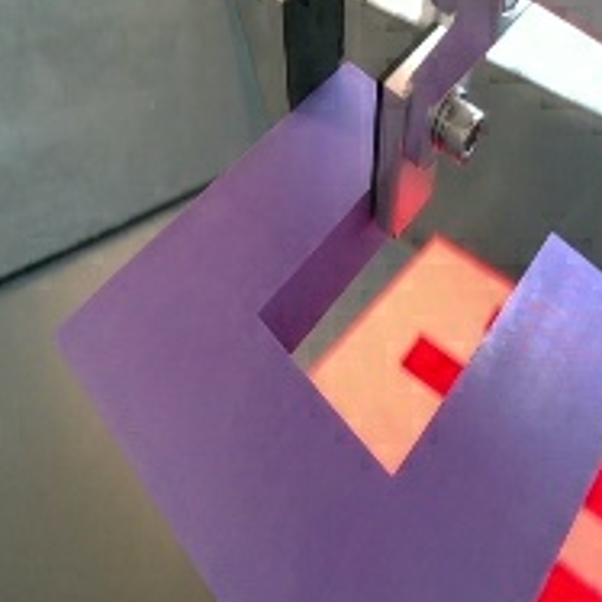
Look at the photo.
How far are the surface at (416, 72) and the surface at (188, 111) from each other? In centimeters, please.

42.0 centimeters

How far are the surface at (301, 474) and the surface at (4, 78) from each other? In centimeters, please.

38.6 centimeters

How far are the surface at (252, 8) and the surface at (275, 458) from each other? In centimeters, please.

52.5 centimeters

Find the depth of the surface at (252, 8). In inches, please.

21.6 inches

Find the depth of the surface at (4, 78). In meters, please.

0.377 meters

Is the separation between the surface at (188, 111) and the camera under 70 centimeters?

yes

